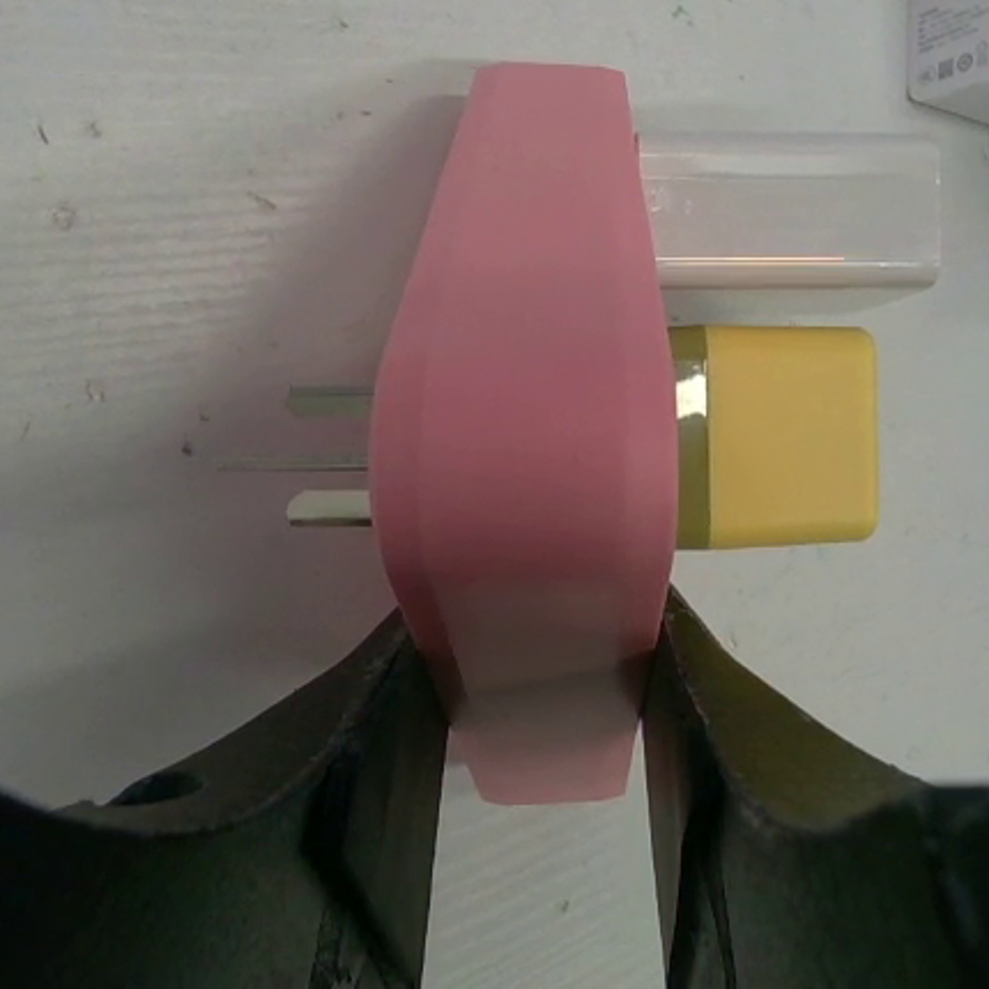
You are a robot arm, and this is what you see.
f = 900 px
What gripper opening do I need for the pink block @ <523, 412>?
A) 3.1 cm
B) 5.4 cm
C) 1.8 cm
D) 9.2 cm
A
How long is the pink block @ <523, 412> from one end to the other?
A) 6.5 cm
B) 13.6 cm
B
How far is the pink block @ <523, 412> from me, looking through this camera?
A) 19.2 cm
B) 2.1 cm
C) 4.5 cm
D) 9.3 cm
D
